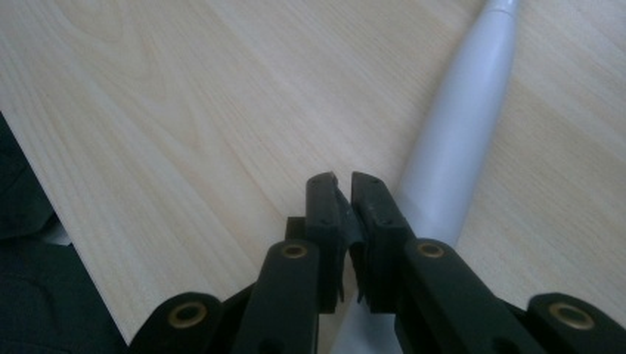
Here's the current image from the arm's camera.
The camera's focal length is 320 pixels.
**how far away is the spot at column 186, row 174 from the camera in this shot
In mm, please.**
138 mm.

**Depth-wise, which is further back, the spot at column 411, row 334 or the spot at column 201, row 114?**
The spot at column 201, row 114.

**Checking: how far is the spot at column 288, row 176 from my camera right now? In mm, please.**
136 mm.

